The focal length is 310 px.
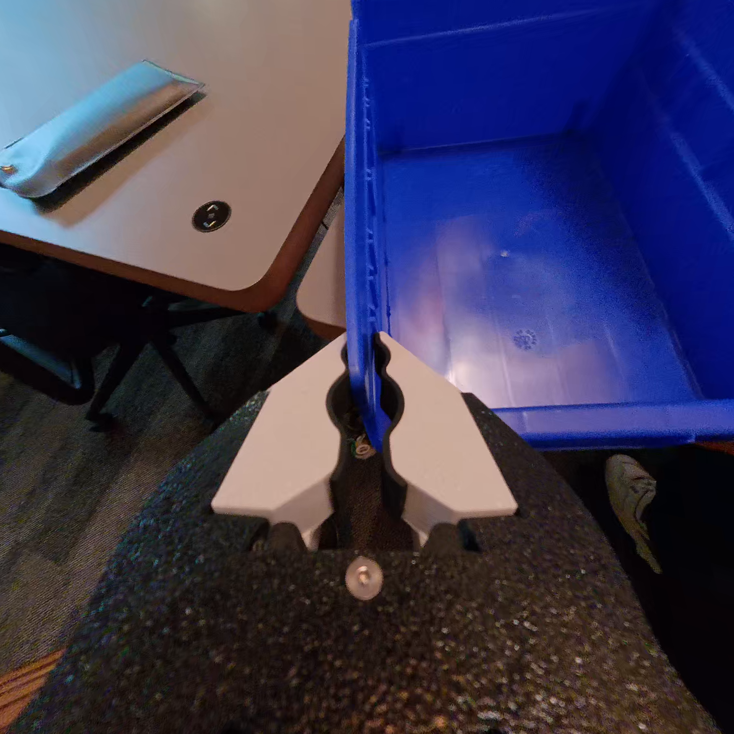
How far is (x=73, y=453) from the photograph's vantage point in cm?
101.5

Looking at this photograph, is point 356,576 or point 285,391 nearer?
point 356,576

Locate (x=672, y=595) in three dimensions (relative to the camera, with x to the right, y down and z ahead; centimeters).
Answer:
(33.4, 25.0, 33.7)

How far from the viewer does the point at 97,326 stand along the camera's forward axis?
0.650m

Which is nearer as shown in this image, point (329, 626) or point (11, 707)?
point (329, 626)

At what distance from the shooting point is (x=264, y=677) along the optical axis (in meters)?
0.040

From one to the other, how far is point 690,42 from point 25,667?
0.663 metres

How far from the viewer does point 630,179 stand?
0.770 ft

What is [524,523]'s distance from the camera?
0.062m

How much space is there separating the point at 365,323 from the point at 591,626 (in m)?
0.109

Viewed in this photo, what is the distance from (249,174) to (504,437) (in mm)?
308

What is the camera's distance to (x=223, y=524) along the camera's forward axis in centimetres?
6.2

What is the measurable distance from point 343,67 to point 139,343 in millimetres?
957

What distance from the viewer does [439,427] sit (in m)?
0.084

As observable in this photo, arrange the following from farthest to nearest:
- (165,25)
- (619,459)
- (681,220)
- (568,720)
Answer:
(619,459) > (165,25) > (681,220) > (568,720)

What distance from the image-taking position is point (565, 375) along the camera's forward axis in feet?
0.670

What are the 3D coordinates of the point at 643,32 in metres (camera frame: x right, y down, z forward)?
(0.193, -0.233, 0.215)

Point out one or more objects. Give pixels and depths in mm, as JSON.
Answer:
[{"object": "silver pouch", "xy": [91, 131], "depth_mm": 300}, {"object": "shoe", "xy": [631, 500], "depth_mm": 606}, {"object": "blue plastic drawer", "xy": [536, 258], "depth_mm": 238}, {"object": "beige table", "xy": [159, 159], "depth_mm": 301}, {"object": "round black socket", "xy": [211, 215], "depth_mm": 262}]
